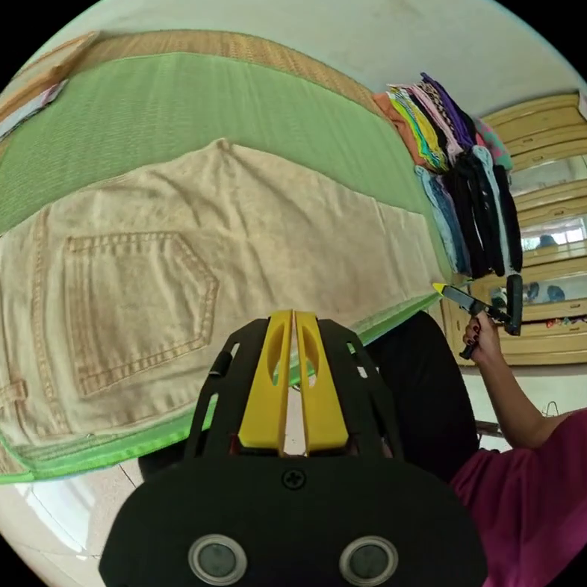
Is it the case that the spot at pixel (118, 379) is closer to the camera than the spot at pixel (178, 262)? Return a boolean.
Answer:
True
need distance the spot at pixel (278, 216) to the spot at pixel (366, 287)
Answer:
289 mm.
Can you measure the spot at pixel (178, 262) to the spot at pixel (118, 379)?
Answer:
209 mm.
